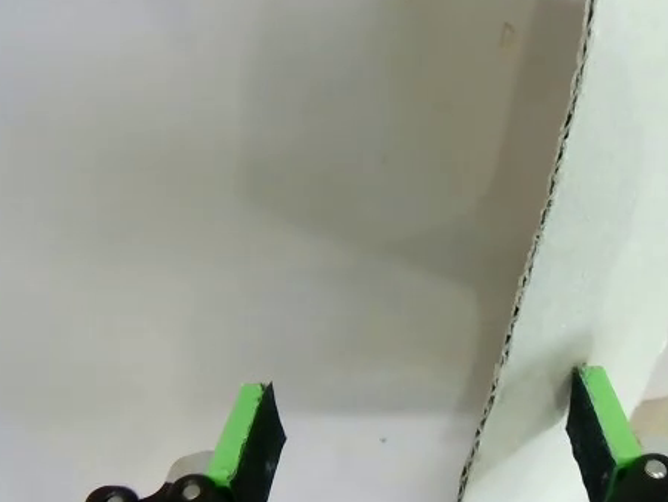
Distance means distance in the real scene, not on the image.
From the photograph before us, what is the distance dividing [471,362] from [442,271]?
68 mm

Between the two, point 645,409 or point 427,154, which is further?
point 645,409

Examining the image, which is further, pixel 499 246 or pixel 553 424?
pixel 499 246

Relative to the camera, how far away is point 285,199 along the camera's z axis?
253 mm

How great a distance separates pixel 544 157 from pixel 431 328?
11.3cm

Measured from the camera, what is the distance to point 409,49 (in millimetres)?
231

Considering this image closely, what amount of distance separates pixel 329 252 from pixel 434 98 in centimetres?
9.2

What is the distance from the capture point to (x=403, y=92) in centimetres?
23.9

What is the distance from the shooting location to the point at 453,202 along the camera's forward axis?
265 millimetres

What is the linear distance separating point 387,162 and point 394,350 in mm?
110

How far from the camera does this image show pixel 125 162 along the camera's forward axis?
9.24 inches

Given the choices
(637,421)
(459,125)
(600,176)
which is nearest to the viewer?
(600,176)

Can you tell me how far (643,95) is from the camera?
11.3 centimetres

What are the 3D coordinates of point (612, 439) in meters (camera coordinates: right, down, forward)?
(0.063, 0.044, 0.106)

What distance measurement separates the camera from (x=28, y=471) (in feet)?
0.997

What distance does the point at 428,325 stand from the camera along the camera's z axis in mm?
295

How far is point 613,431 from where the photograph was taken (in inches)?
4.27

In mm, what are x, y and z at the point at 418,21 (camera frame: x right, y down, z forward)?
(37, -104, 226)

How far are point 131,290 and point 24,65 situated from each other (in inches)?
4.84

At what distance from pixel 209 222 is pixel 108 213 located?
0.050 m

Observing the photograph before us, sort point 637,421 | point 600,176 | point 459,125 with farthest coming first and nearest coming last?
point 637,421 → point 459,125 → point 600,176

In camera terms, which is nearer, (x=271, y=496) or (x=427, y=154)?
(x=427, y=154)

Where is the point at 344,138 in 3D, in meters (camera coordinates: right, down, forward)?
(0.004, -0.052, 0.245)
